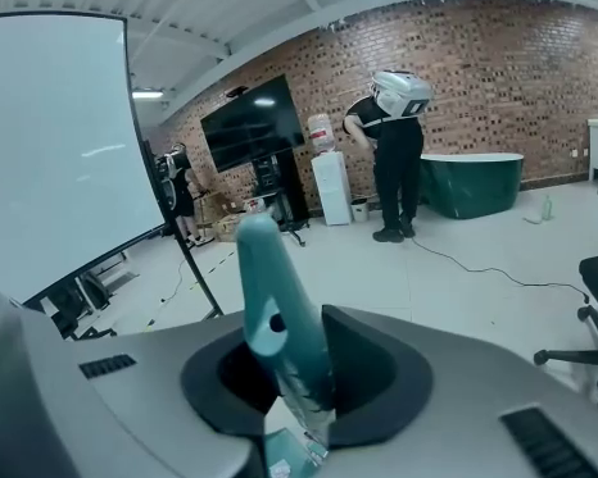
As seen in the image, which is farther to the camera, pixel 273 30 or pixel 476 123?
pixel 273 30

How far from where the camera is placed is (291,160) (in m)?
2.33

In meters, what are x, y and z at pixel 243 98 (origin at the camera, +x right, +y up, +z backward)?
(-0.583, 1.371, -1.564)

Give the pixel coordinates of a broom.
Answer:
[275,322]

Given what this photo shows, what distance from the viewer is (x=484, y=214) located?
135.3 cm

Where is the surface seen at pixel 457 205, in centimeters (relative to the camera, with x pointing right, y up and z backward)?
(145.5, 26.0, -142.3)

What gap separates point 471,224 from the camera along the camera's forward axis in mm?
1343

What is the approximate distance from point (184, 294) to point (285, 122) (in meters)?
1.89

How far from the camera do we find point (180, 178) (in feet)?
8.12

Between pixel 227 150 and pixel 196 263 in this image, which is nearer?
pixel 227 150

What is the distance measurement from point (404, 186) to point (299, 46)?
2.07 meters

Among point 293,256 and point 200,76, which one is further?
point 200,76

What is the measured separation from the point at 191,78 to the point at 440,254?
13.492 feet

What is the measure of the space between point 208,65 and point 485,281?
405.9 cm

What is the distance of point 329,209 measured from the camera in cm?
216.6

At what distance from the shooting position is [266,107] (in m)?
1.54

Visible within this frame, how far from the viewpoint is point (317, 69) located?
170.1 cm

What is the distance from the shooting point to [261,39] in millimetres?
1676
